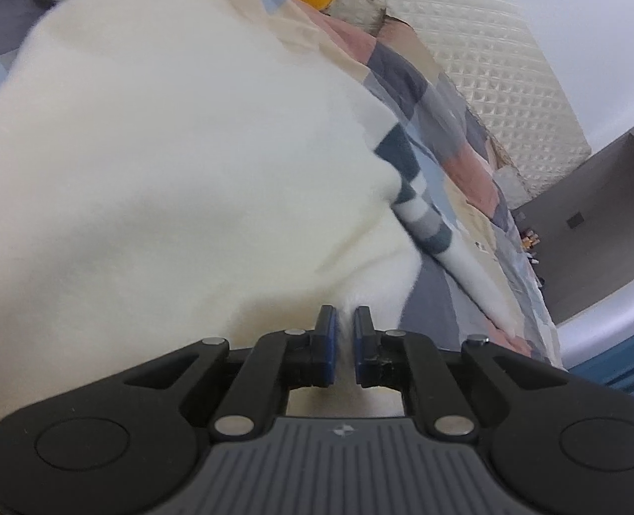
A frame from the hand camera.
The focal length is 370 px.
### I need to know: is the bed at (445, 298) nearer the camera than pixel (599, 297) is?
(A) No
(B) Yes
(B) Yes

### Is pixel (289, 5) less than 40 inches from the camera?
(A) No
(B) Yes
(B) Yes

### Less than 3.2 inches between the lens and pixel (346, 425)?
(A) Yes
(B) No
(A) Yes

### camera to pixel (437, 102) distance pls
(A) 34.0 inches
(B) 15.9 inches
(A) 34.0 inches

### Between the bed at (445, 298) and pixel (364, 354), what's the distance?
(A) 27.0 inches
(B) 10.7 inches
(C) 17.0 inches
(D) 6.8 inches
(C) 17.0 inches

### Distance from camera: which is greater, pixel (364, 354) or pixel (379, 193)?
(A) pixel (364, 354)
(B) pixel (379, 193)
(B) pixel (379, 193)

### Now find how far pixel (607, 370) is from pixel (346, 425).
(A) 100.4 inches
(B) 60.3 inches
(C) 21.8 inches
(D) 36.2 inches
(A) 100.4 inches

